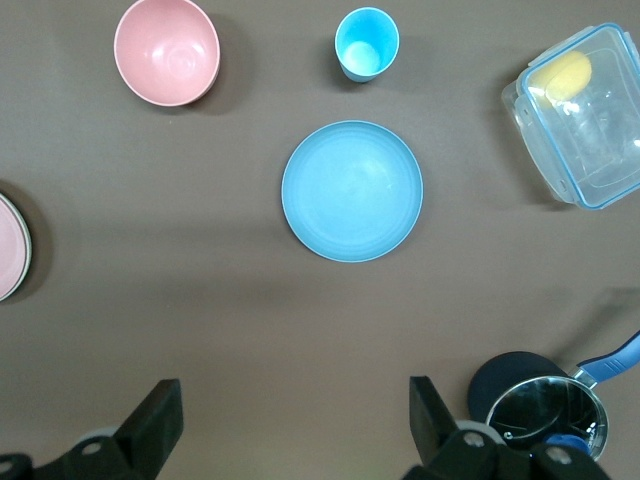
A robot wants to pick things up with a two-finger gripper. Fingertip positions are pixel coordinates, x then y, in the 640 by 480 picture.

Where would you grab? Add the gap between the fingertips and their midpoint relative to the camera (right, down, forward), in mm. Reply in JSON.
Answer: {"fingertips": [[285, 226], [332, 198]], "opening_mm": 80, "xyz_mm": [-20, -43, 569]}

